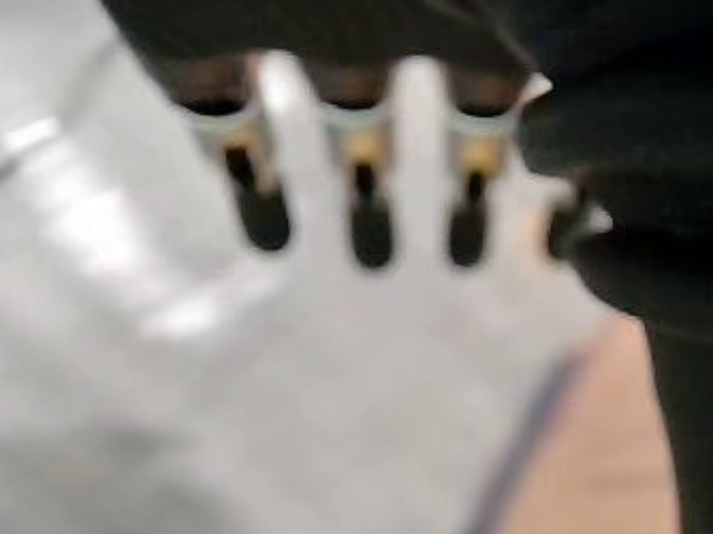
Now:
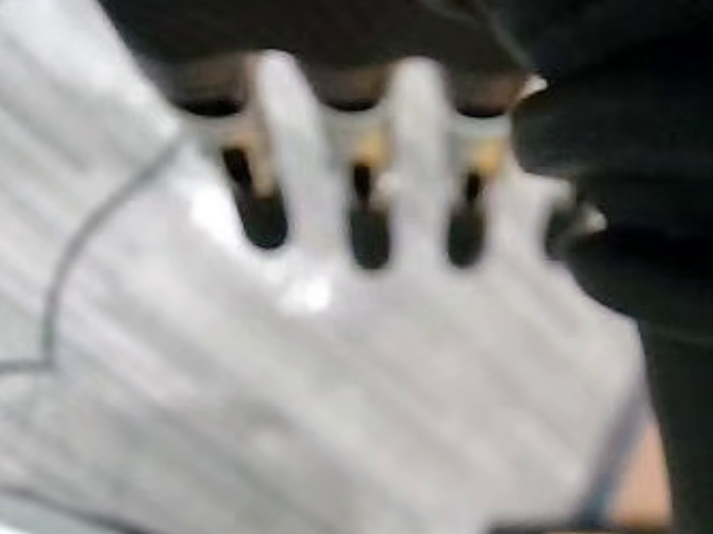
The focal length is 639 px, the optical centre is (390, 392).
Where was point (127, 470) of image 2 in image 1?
out of view
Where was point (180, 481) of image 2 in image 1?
[5, 504]
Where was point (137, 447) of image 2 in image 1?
out of view
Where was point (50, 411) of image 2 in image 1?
out of view
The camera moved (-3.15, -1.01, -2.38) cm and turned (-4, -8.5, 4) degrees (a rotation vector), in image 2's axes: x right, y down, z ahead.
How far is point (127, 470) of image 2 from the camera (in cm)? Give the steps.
Match in image 1: out of view, so can't triangulate
Depth ≈ 55.5 cm
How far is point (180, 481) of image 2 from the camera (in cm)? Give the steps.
Match in image 1: (5, 504)
Lens distortion: small
Corrected for the turn = (5, 504) rotated by (4, 8.5, -4) degrees = (134, 473)
Shift in x = 134 - 180 = -46 px
Pixels from centre = 134 - 390 = -256 px
Depth = (focal length * move right - pixels from centre * move ahead) / shift = (639 * (-3.15) - (-256) * (-2.38)) / (-46) = (-2012.85 - 609.28) / (-46) = -2622.13 / (-46) = 57.0 cm
